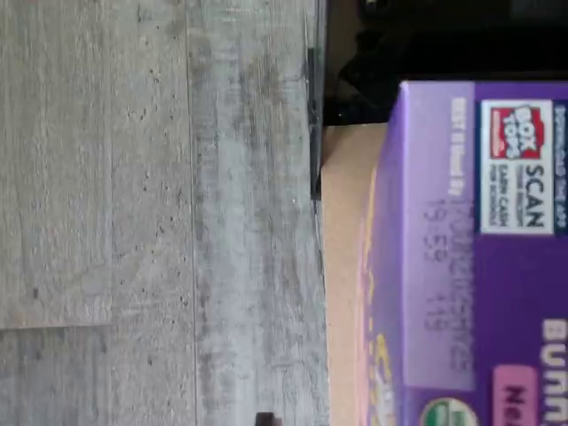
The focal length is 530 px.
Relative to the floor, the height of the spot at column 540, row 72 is 13.3 cm.
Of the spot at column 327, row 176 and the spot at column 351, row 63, the spot at column 327, row 176 is lower.
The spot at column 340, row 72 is 13.9 cm above the floor.
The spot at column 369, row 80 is 13.3 cm above the floor.
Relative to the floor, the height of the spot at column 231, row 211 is 0.0 cm.
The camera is 37.3 cm above the floor.
